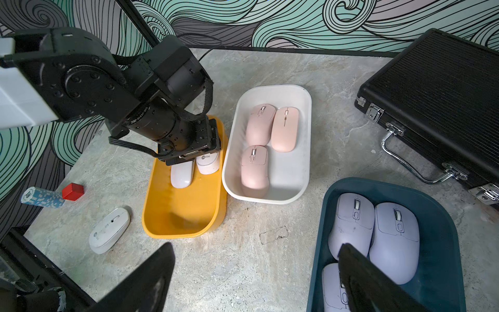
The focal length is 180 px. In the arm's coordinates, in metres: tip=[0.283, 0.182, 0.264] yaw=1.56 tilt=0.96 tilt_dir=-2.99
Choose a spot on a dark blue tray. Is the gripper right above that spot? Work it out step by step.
Dark blue tray: pixel (445, 243)
Where the gripper would land: (284, 253)
Offset right in the picture: about 0.219 m
Offset up in the picture: about 0.013 m
Picture right, in the arm's axes = (cos(yaw), sin(yaw)) = (cos(1.56), sin(1.56)) = (0.011, 1.000)
Picture up, in the arm's axes = (-sin(yaw), cos(yaw)) = (-1.000, 0.011)
Move = offset right * picture right + offset up * picture up = 0.219 * (0.011, 1.000) + 0.013 * (-1.000, 0.011) = (-0.011, 0.219) m
Target = tip + move = (0.283, 0.182) + (-0.011, 0.219) = (0.272, 0.401) m
Length of the move = sqrt((-0.011)^2 + 0.219^2) = 0.219 m
Lined up (within 0.02 m)? 0.219 >= 0.02, so no
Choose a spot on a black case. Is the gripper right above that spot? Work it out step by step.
Black case: pixel (445, 94)
Where the gripper would land: (284, 253)
Offset right in the picture: about 0.302 m
Offset up in the picture: about 0.235 m
Picture right, in the arm's axes = (cos(yaw), sin(yaw)) = (cos(1.56), sin(1.56)) = (0.011, 1.000)
Picture up, in the arm's axes = (-sin(yaw), cos(yaw)) = (-1.000, 0.011)
Move = offset right * picture right + offset up * picture up = 0.302 * (0.011, 1.000) + 0.235 * (-1.000, 0.011) = (-0.232, 0.305) m
Target = tip + move = (0.283, 0.182) + (-0.232, 0.305) = (0.051, 0.487) m
Length of the move = sqrt((-0.232)^2 + 0.305^2) = 0.383 m
Lined up (within 0.02 m)? 0.383 >= 0.02, so no
